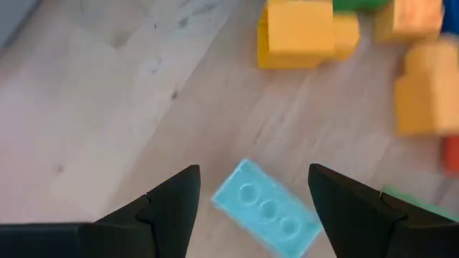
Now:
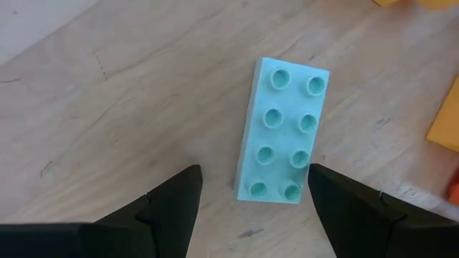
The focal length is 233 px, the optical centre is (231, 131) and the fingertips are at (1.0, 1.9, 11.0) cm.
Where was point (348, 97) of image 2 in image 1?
[320, 133]
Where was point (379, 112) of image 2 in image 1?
[350, 134]
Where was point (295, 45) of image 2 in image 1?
[266, 121]
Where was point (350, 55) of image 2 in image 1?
[306, 105]
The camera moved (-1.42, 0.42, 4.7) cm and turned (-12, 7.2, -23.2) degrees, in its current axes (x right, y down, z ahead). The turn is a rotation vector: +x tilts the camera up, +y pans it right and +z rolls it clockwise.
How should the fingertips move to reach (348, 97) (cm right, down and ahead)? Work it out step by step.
In image 1: (320, 133)
Lens distortion: small
Corrected for the turn = (320, 133) rotated by (12, -7.2, 23.2) degrees = (291, 114)
Parallax in x = 291 - 348 = -57 px
Pixels from centre = 291 - 231 = 60 px
Depth = (focal length * move right - pixels from centre * move ahead) / parallax = (233 * (-1.42) - 60 * 4.7) / (-57) = (-330.86 - 282) / (-57) = -612.86 / (-57) = 10.8 cm
Right of the camera = (x - centre x) * depth / focal length = (348 - 231) * 10.8 / 233 = 5.4 cm
Down from the camera = (y - centre y) * depth / focal length = (97 - 131) * 10.8 / 233 = -1.6 cm
Offset = (right, down, depth) - fingertips = (5.4, -1.6, 10.8) - (1.0, 1.9, 11.0) = (4.4, -3.5, -0.2) cm
If I closed now, would that point be between the fingertips? no
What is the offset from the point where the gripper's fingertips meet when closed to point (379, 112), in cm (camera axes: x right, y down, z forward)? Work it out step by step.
In image 1: (350, 134)
Lens distortion: small
Corrected for the turn = (350, 134) rotated by (12, -7.2, 23.2) degrees = (315, 126)
Parallax in x = 315 - 379 = -64 px
Pixels from centre = 315 - 231 = 84 px
Depth = (focal length * move right - pixels from centre * move ahead) / parallax = (233 * (-1.42) - 84 * 4.7) / (-64) = (-330.86 - 394.8) / (-64) = -725.66 / (-64) = 11.3 cm
Right of the camera = (x - centre x) * depth / focal length = (379 - 231) * 11.3 / 233 = 7.2 cm
Down from the camera = (y - centre y) * depth / focal length = (112 - 131) * 11.3 / 233 = -0.9 cm
Offset = (right, down, depth) - fingertips = (7.2, -0.9, 11.3) - (1.0, 1.9, 11.0) = (6.2, -2.8, 0.3) cm
If I closed now, would that point be between the fingertips? no
